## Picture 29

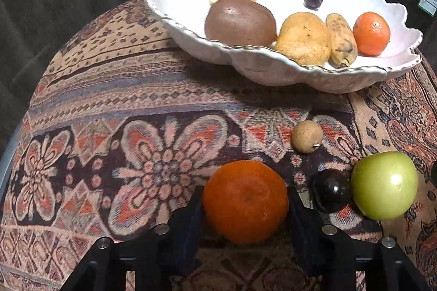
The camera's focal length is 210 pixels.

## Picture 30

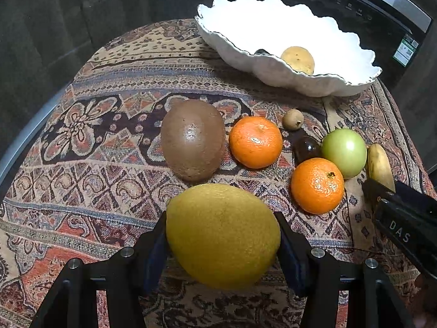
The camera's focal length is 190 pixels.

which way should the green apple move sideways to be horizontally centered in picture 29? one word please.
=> left
